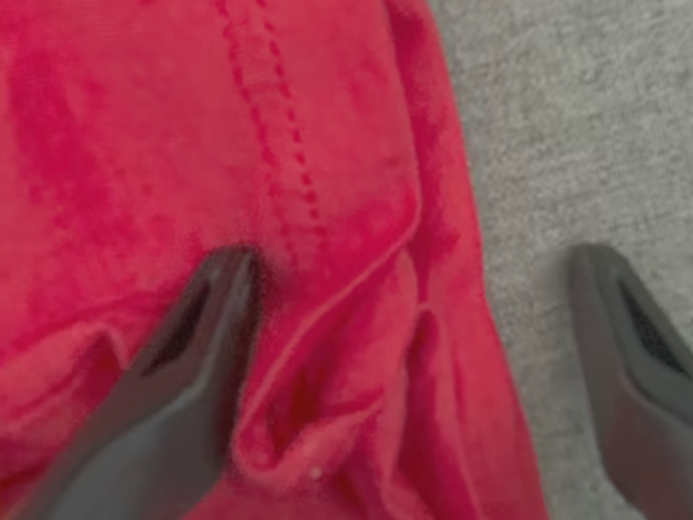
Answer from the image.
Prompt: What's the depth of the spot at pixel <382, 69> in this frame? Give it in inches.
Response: 3 in, roughly.

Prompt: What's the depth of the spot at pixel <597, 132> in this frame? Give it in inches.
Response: 4 in, roughly.

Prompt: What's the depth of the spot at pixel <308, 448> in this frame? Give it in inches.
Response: 4 in, roughly.

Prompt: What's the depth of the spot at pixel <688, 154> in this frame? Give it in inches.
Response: 4 in, roughly.

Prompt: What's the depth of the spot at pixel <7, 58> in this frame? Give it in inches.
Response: 4 in, roughly.

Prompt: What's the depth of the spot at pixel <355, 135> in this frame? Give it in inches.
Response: 4 in, roughly.

